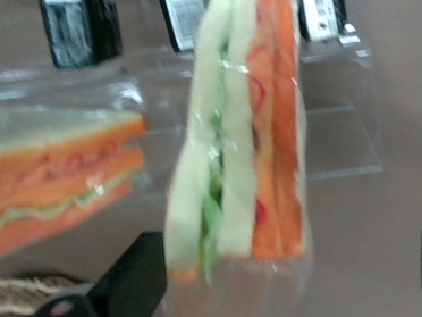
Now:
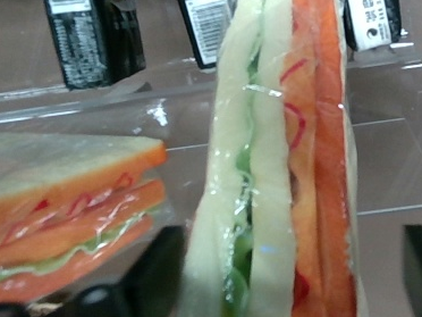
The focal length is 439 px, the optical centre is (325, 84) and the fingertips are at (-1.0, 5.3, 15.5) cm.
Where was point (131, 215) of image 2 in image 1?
[116, 176]
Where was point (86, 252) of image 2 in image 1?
[79, 205]
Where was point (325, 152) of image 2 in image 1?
[280, 115]
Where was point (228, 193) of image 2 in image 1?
[204, 144]
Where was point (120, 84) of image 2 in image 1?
[102, 67]
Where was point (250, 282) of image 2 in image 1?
[221, 207]
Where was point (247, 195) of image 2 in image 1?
[220, 147]
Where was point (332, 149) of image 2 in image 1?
[286, 112]
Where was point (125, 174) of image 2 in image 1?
[111, 140]
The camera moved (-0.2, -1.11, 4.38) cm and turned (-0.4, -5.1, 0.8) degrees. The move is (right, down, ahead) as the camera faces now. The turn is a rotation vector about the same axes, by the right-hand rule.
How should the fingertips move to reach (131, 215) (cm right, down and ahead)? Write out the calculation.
Same point in image 1: (116, 176)
Lens distortion: small
Corrected for the turn = (116, 176) rotated by (0.4, 5.1, -0.8) degrees = (164, 172)
Shift in y = 172 - 215 = -43 px
Pixels from centre = 172 - 84 = 88 px
Depth = (focal length · move down - pixels from centre · move ahead) / shift = (439 · (-1.11) - 88 · 4.38) / (-43) = (-487.29 - 385.44) / (-43) = -872.73 / (-43) = 20.3 cm
Right of the camera = (x - centre x) · depth / focal length = (131 - 325) · 20.3 / 439 = -9.0 cm
Down from the camera = (y - centre y) · depth / focal length = (215 - 84) · 20.3 / 439 = 6.1 cm
Offset = (right, down, depth) - fingertips = (-9.0, 6.1, 20.3) - (-1.0, 5.3, 15.5) = (-8.0, 0.8, 4.8) cm
Between the fingers? no
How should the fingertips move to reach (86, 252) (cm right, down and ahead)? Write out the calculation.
Same point in image 1: (79, 205)
Lens distortion: small
Corrected for the turn = (79, 205) rotated by (0.4, 5.1, -0.8) degrees = (130, 200)
Shift in y = 200 - 252 = -52 px
Pixels from centre = 200 - 84 = 116 px
Depth = (focal length · move down - pixels from centre · move ahead) / shift = (439 · (-1.11) - 116 · 4.38) / (-52) = (-487.29 - 508.08) / (-52) = -995.37 / (-52) = 19.1 cm
Right of the camera = (x - centre x) · depth / focal length = (86 - 325) · 19.1 / 439 = -10.4 cm
Down from the camera = (y - centre y) · depth / focal length = (252 - 84) · 19.1 / 439 = 7.3 cm
Offset = (right, down, depth) - fingertips = (-10.4, 7.3, 19.1) - (-1.0, 5.3, 15.5) = (-9.4, 2.0, 3.6) cm
Between the fingers? no
